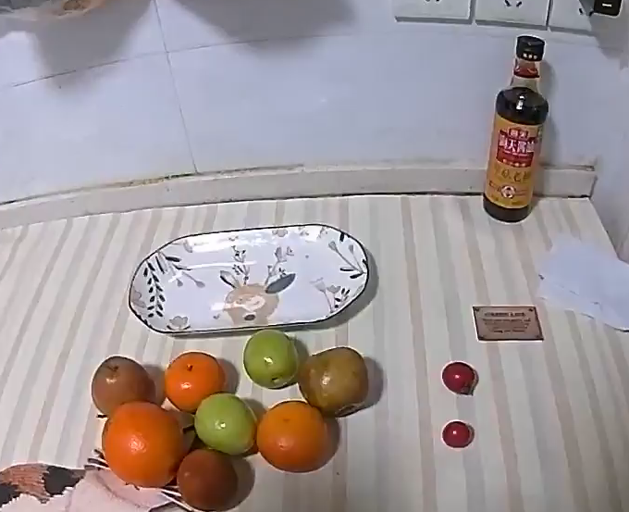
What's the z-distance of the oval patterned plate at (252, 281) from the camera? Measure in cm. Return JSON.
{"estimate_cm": 65}
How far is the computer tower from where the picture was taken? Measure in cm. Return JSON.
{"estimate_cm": null}
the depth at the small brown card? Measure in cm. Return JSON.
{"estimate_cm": 58}
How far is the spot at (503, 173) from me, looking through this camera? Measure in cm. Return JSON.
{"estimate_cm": 66}
